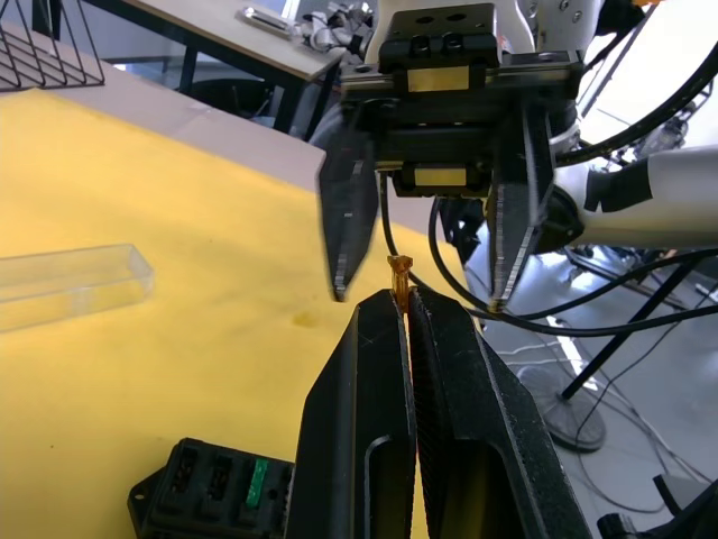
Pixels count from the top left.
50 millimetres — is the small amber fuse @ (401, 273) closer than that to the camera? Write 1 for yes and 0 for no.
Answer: 0
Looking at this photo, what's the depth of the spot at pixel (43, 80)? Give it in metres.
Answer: 0.508 metres
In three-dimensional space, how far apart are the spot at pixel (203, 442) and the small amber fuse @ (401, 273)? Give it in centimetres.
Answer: 14.5 centimetres
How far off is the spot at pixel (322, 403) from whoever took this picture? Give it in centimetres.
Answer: 6.5 centimetres
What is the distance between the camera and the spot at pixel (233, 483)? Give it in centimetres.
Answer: 18.4 centimetres
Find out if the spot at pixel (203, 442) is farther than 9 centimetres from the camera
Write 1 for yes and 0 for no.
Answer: 1
